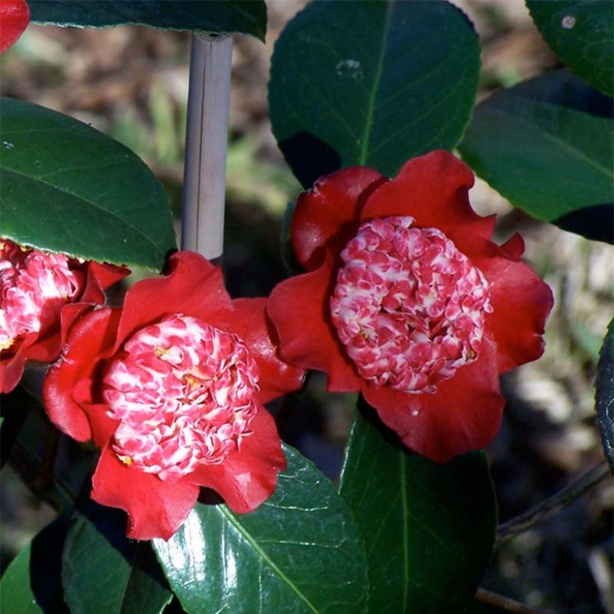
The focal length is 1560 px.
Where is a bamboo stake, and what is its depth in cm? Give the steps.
Position in the image: (206, 144)
Edge pixels: (201, 252), (210, 37)
Apparent size = √((210 - 201)² + (252 - 37)²) = 215 px
Physical size ≈ 6.8 cm
Depth = focal length × physical size / apparent size = 1560 × 6.8 / 215 = 49.3 cm
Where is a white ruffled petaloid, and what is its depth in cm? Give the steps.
Position in the image: (408, 305)
Edge pixels: (381, 219), (435, 389)
Apparent size = √((435 - 381)² + (389 - 219)²) = 178 px
Physical size ≈ 5.3 cm
Depth = focal length × physical size / apparent size = 1560 × 5.3 / 178 = 46.4 cm
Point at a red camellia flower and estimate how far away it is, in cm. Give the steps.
Position in the image: (409, 302)
Edge pixels: (335, 174), (490, 441)
Apparent size = √((490 - 335)² + (441 - 174)²) = 309 px
Physical size ≈ 9.2 cm
Depth = focal length × physical size / apparent size = 1560 × 9.2 / 309 = 46.4 cm
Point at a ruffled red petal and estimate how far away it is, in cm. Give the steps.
Position in the image: (446, 411)
Edge pixels: (386, 424), (502, 397)
Apparent size = √((502 - 386)² + (424 - 397)²) = 119 px
Physical size ≈ 3.6 cm
Depth = focal length × physical size / apparent size = 1560 × 3.6 / 119 = 47.2 cm
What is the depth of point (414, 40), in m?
0.569
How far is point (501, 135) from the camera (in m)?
0.597
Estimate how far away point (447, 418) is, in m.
0.473
